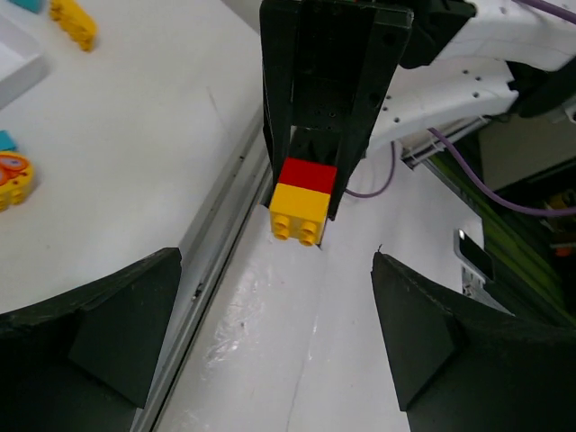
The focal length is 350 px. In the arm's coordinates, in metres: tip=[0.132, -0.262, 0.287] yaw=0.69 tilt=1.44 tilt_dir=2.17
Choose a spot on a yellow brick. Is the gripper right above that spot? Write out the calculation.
Yellow brick: pixel (299, 209)
Going straight down, the gripper lands at: (122, 350)
Error right in the image: about 0.030 m
Error up in the image: about 0.045 m
Image right, in the arm's axes = (cos(yaw), sin(yaw)) = (cos(0.69), sin(0.69)) = (0.771, 0.637)
Image up, in the arm's axes = (-sin(yaw), cos(yaw)) = (-0.637, 0.771)
Move = error right * image right + error up * image up = 0.030 * (0.771, 0.637) + 0.045 * (-0.637, 0.771) = (-0.006, 0.054) m
New position = tip + move = (0.132, -0.262) + (-0.006, 0.054) = (0.126, -0.208) m
Distance to move = sqrt((-0.006)^2 + 0.054^2) = 0.054 m
Lined up (within 0.02 m)? 0.054 >= 0.02, so no
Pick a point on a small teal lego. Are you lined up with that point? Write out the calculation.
Small teal lego: pixel (6, 143)
Going straight down, the gripper lands at: (122, 350)
Error right in the image: about -0.150 m
Error up in the image: about 0.164 m
Image right, in the arm's axes = (cos(yaw), sin(yaw)) = (cos(0.69), sin(0.69)) = (0.771, 0.637)
Image up, in the arm's axes = (-sin(yaw), cos(yaw)) = (-0.637, 0.771)
Move = error right * image right + error up * image up = -0.150 * (0.771, 0.637) + 0.164 * (-0.637, 0.771) = (-0.220, 0.031) m
New position = tip + move = (0.132, -0.262) + (-0.220, 0.031) = (-0.088, -0.231) m
Distance to move = sqrt((-0.220)^2 + 0.031^2) = 0.222 m
Lined up (within 0.02 m)? 0.222 >= 0.02, so no
